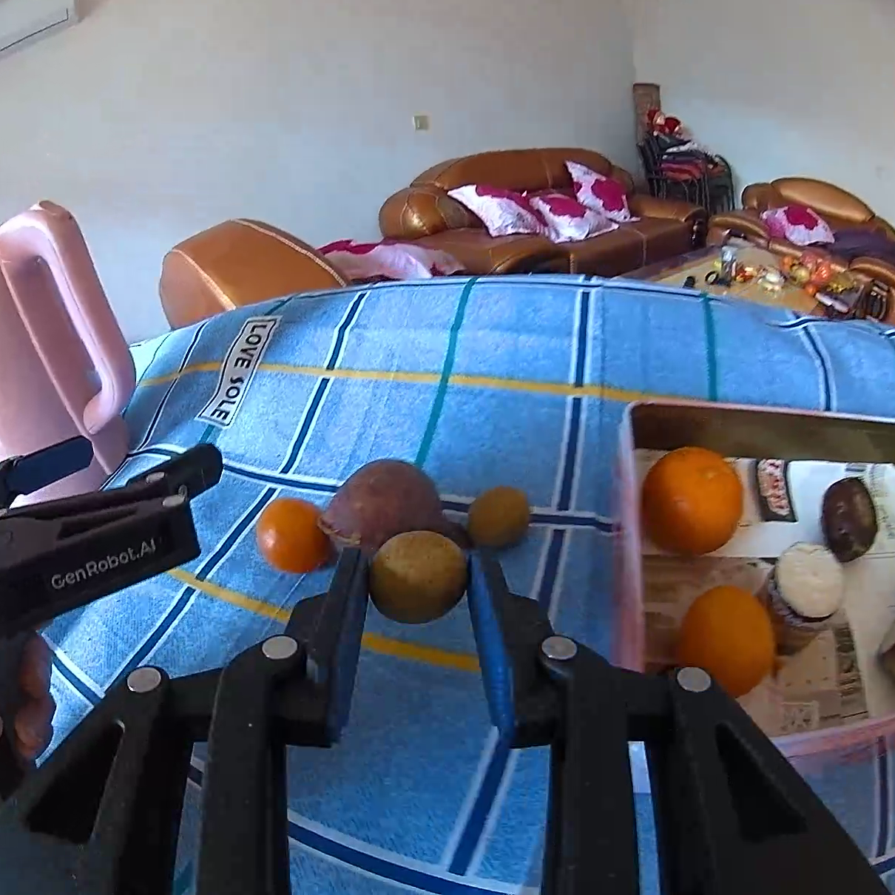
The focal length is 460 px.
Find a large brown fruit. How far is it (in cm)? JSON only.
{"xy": [390, 499], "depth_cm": 16.9}
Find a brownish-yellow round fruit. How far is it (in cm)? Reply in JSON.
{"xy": [418, 569], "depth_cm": 11.1}
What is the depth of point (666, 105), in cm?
271.4
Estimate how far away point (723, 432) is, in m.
0.18
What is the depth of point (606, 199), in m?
2.35
